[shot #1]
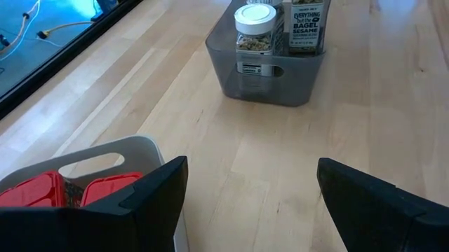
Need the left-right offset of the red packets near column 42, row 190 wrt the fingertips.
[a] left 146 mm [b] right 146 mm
[a] left 146 mm
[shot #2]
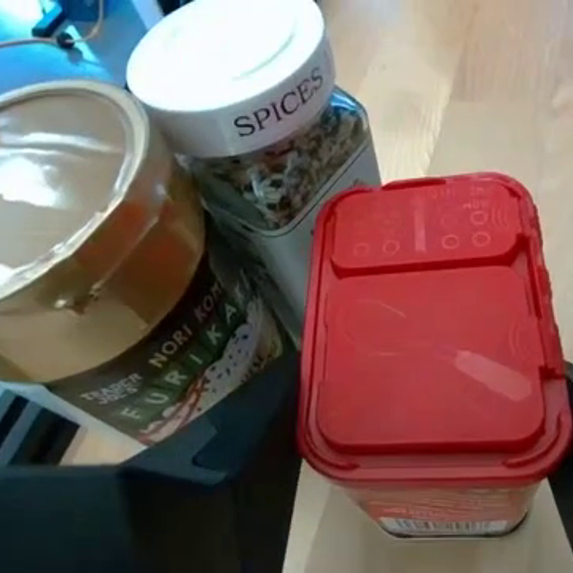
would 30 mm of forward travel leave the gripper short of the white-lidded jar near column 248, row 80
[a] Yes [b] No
[b] No
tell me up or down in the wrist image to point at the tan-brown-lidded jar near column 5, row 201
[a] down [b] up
[b] up
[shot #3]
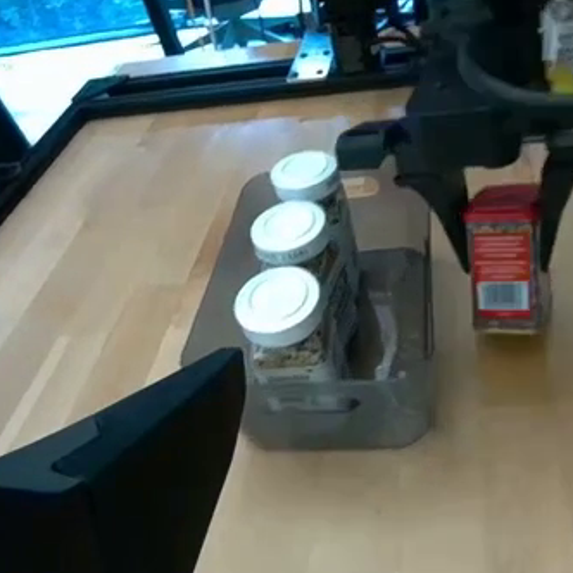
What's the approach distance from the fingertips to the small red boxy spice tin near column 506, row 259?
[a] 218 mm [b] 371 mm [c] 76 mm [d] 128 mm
[a] 218 mm
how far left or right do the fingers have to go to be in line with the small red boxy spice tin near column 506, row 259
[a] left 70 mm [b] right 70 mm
[b] right 70 mm
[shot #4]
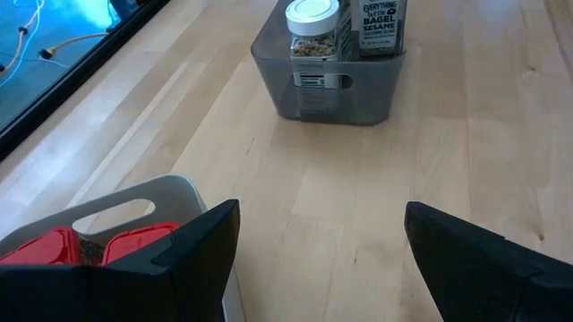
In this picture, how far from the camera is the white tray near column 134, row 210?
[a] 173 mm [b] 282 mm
[b] 282 mm
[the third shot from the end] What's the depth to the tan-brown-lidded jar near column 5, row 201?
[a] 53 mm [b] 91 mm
[b] 91 mm
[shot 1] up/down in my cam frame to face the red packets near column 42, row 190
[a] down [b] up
[a] down
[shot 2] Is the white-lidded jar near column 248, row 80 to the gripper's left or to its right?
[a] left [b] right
[a] left
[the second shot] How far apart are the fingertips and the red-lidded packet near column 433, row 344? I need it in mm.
18 mm
